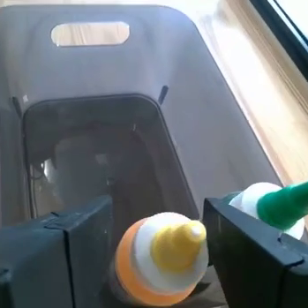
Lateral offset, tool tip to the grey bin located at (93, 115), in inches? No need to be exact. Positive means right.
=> -2
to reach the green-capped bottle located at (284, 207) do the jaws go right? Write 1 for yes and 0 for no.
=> 1
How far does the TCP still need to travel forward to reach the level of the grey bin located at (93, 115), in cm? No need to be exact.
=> 15
